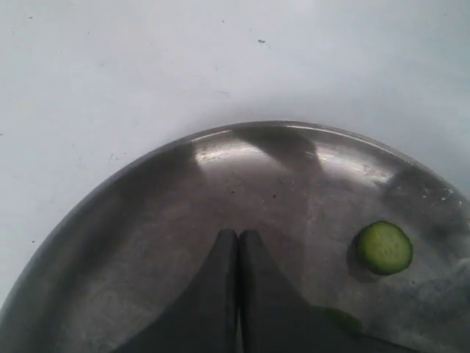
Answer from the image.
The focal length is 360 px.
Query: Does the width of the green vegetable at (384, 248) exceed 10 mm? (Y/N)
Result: Y
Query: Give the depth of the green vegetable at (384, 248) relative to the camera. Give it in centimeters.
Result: 18.0 cm
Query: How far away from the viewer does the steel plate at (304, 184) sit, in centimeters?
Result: 20.0 cm
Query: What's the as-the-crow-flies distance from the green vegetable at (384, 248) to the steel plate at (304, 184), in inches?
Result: 2.0 in
